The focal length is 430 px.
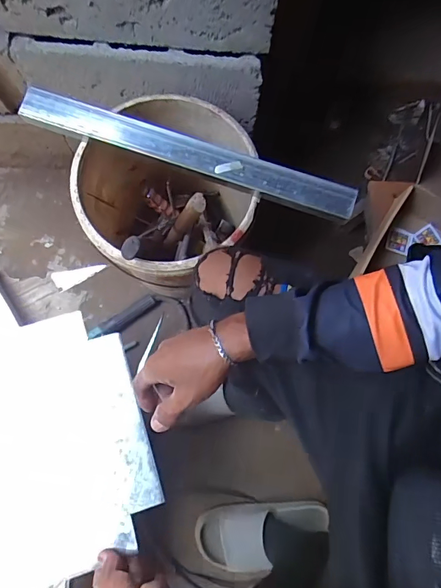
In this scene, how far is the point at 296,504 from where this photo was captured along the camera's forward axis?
86.0 cm

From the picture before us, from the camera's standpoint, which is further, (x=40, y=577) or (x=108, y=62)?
(x=108, y=62)

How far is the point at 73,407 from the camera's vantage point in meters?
0.67

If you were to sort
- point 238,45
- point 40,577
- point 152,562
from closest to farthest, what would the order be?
point 40,577, point 238,45, point 152,562

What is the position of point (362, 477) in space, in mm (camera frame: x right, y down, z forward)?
(136, 177, 410)

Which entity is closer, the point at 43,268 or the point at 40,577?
the point at 40,577

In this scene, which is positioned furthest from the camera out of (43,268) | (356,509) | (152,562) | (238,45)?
(43,268)

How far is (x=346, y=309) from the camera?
0.40 meters

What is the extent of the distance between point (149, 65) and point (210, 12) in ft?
0.40

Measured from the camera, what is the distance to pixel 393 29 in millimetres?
909

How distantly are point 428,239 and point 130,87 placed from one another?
2.008 feet

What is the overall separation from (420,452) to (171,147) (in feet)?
1.72

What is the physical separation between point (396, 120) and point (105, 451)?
1119 millimetres

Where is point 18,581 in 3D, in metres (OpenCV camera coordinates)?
(-0.278, 0.398, 0.588)

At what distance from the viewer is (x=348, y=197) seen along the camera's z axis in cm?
64.6

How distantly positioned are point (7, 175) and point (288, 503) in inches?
38.73

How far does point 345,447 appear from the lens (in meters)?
0.42

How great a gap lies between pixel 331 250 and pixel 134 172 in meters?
0.48

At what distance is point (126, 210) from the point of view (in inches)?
35.06

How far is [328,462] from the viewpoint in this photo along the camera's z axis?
422 mm

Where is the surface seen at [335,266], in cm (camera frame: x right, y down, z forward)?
(28.3, -6.7, 104.6)

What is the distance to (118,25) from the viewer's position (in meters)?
0.62
